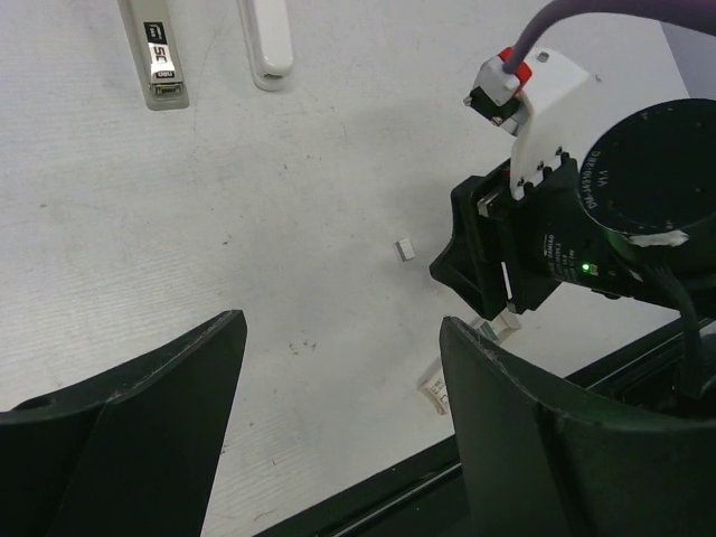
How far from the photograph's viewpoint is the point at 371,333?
1.238 ft

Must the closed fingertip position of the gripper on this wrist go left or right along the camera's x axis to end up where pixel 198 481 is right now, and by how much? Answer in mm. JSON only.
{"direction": "left", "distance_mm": 34}

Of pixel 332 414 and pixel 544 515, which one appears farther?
pixel 332 414

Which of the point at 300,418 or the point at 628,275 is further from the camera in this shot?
the point at 300,418

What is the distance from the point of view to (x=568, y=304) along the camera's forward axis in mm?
467

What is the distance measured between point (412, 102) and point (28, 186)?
1.099 feet

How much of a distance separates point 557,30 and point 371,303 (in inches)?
17.42

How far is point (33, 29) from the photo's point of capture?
12.71 inches

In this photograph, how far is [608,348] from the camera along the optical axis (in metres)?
0.477

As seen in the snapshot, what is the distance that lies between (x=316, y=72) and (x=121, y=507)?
1.317 ft

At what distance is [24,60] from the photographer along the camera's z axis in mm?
317

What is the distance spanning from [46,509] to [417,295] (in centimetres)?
35.5

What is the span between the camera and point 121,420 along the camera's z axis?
74mm

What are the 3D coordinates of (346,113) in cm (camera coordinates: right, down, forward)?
(-0.9, -14.9, 40.9)

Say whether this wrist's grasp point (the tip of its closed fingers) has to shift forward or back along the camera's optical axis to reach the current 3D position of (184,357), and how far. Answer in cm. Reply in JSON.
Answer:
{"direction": "back", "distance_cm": 4.8}

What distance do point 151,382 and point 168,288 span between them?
25.7 centimetres

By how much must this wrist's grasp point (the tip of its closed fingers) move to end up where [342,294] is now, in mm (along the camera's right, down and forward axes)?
(-6, 1, 225)

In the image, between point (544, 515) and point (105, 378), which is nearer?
point (544, 515)

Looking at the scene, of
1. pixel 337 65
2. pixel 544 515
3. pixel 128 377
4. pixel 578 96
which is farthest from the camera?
pixel 337 65

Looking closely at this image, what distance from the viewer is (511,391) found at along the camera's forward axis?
8.3 cm

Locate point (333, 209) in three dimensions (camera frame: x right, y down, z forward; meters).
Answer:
(-0.019, -0.056, 0.386)

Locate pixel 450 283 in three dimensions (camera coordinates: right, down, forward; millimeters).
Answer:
(74, 8, 346)

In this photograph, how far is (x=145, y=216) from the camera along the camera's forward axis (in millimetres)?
328

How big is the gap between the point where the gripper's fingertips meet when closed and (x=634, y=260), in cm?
12.5

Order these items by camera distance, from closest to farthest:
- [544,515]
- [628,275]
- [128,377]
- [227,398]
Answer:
[544,515]
[128,377]
[227,398]
[628,275]

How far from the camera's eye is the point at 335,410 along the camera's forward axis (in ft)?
1.160

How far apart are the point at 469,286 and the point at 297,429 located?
171 mm
